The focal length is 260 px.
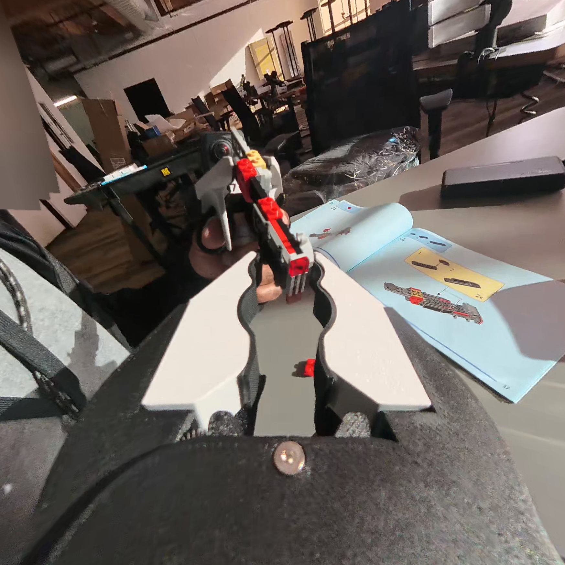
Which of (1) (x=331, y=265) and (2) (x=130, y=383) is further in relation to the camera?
(1) (x=331, y=265)

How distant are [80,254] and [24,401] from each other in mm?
4181

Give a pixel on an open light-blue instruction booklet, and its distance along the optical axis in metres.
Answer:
[450,287], 0.259 metres

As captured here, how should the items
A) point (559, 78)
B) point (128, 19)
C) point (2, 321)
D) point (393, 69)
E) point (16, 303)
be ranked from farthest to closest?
point (128, 19), point (559, 78), point (393, 69), point (16, 303), point (2, 321)

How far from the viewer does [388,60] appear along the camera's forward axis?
3.316 ft

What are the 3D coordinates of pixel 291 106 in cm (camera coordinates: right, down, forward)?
(14.1, -253.8, 370.9)

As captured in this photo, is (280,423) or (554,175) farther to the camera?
(554,175)

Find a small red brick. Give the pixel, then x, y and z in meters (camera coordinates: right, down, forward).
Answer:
(307, 368), at (0.024, 0.080, 0.244)

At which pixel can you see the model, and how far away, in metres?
[271,223], 0.138 metres

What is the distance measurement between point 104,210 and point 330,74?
5031 millimetres

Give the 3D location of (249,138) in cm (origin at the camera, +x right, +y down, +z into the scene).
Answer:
(-40.7, -181.6, 327.8)

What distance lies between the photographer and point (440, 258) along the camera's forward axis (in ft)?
0.947

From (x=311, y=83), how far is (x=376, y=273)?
126.7 centimetres

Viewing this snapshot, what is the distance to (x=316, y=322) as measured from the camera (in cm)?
28.6

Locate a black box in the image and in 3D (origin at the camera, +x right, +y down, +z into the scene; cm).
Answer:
(503, 176), at (28.8, -13.7, 32.7)

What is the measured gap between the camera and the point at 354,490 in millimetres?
46

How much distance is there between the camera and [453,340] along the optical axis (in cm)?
22.0

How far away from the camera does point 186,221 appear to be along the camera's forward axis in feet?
9.480

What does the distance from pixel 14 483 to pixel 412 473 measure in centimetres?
20.9

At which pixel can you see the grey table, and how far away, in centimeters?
(533, 237), 27.0 centimeters

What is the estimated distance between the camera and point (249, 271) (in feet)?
0.379

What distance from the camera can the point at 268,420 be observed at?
0.740ft
